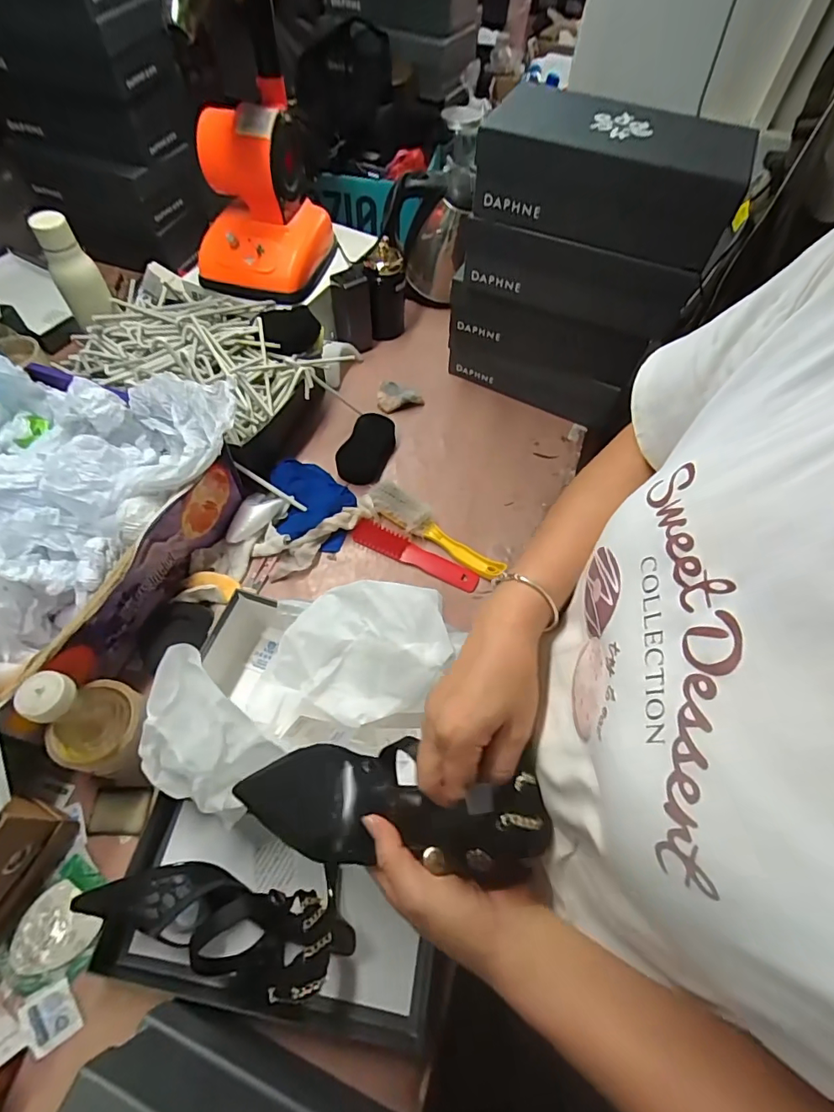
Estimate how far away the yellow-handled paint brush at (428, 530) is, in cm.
71.4
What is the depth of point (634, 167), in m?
0.55
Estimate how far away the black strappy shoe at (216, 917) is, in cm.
44.7
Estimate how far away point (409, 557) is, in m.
0.70
